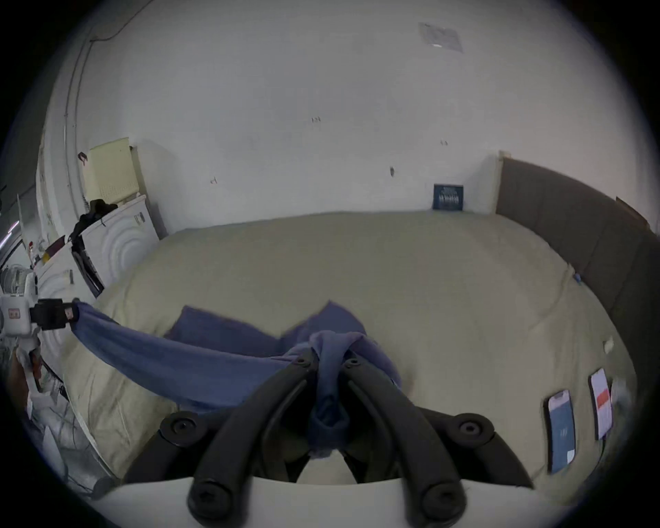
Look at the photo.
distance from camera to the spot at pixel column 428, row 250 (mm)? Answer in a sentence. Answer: The image puts the spot at pixel column 428, row 250 at a depth of 537 mm.
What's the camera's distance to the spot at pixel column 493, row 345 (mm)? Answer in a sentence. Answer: Relative to the camera, the spot at pixel column 493, row 345 sits at a depth of 247 mm.
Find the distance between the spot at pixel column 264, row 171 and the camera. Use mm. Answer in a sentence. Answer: The spot at pixel column 264, row 171 appears at a camera distance of 906 mm.
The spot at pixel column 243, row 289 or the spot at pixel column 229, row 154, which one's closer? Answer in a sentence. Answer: Weighing the spot at pixel column 229, row 154 against the spot at pixel column 243, row 289 for camera distance, the nearer is the spot at pixel column 243, row 289.
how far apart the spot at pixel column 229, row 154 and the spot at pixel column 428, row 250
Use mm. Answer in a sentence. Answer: Going straight from the spot at pixel column 229, row 154 to the spot at pixel column 428, row 250 covers 1056 mm.
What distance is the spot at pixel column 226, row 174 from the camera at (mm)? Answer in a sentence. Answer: The range from the camera to the spot at pixel column 226, row 174 is 922 mm.
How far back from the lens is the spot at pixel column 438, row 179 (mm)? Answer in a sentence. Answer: The spot at pixel column 438, row 179 has a depth from the camera of 832 mm.
